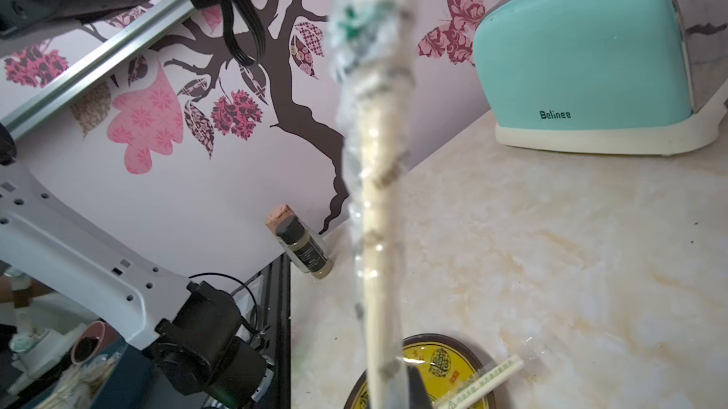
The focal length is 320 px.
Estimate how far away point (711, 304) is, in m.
0.23
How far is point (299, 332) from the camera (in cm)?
47.1
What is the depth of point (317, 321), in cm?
46.7
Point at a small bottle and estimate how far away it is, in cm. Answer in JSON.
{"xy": [303, 247], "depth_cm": 51.9}
